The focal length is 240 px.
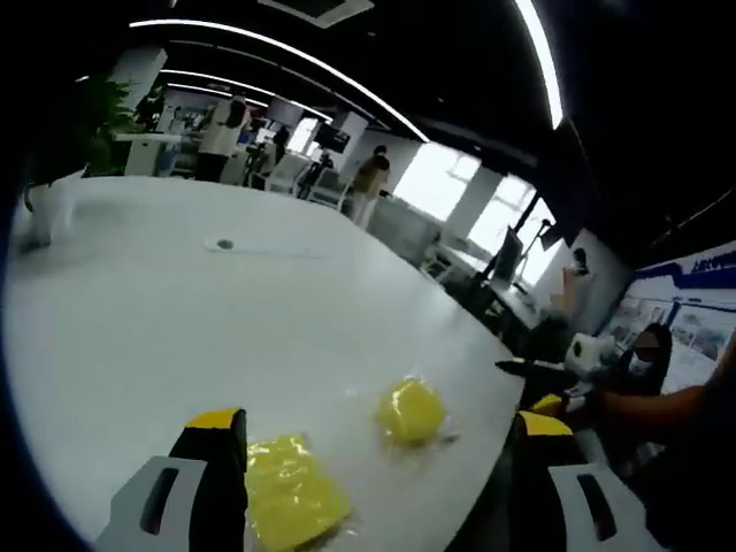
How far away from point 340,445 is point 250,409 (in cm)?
9.9

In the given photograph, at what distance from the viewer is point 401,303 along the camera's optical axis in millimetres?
598

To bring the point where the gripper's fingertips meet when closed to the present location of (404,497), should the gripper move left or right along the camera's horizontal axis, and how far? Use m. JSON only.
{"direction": "right", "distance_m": 0.027}

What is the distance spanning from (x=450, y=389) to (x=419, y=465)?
181mm

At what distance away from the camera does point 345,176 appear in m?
2.900

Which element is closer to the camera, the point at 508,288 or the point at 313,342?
the point at 313,342

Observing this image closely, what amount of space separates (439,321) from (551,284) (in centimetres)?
416.2

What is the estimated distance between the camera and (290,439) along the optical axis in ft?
0.519

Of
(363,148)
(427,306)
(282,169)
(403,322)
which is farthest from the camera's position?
(363,148)

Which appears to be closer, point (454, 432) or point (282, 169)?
point (454, 432)

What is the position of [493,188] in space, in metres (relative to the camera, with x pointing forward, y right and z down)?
(4.188, 2.298, -2.292)

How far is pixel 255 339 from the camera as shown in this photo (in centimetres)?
27.8

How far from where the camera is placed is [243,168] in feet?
7.748

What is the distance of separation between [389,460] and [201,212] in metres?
0.665

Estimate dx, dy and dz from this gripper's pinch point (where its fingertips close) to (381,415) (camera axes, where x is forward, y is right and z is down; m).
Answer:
(0.146, 0.003, 0.088)

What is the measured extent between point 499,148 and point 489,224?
1.562 metres

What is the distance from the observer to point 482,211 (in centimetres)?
436.9

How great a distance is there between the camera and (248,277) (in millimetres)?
372

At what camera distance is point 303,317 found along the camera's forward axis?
1.194 feet

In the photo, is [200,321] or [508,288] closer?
[200,321]

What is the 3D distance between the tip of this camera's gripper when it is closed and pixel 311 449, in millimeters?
135

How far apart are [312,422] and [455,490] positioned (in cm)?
19.1

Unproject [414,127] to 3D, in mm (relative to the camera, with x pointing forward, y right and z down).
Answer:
(4133, 709, -3649)

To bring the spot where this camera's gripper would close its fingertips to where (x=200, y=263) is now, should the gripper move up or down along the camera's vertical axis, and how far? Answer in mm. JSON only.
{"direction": "up", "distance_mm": 113}

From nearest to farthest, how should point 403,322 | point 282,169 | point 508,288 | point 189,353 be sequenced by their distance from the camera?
point 189,353 < point 403,322 < point 508,288 < point 282,169

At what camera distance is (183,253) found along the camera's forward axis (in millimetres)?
319

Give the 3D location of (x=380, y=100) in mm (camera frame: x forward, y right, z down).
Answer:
(3277, -14, -3594)
